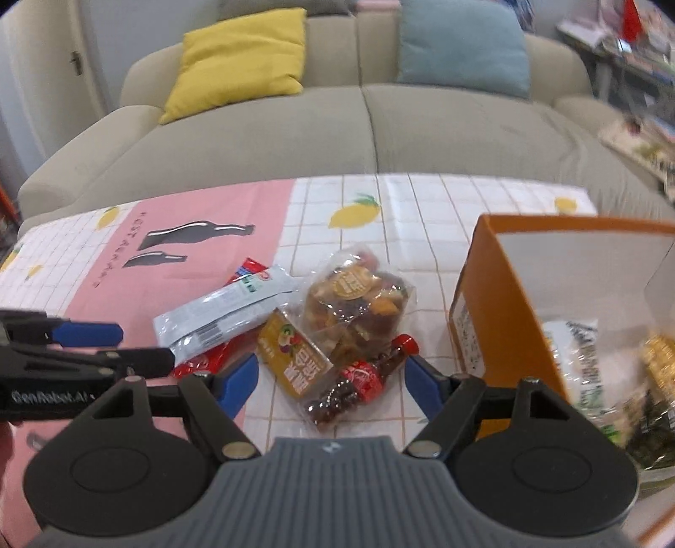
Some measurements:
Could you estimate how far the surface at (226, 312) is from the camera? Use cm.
25.4
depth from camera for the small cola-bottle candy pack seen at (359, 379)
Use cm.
20.6
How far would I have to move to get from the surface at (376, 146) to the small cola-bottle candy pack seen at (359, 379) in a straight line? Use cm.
46.3
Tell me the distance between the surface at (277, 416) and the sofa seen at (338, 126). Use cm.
55.9
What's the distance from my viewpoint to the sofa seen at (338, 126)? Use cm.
58.5
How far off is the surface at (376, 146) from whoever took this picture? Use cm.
53.8
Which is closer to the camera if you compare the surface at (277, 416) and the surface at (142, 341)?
surface at (277, 416)
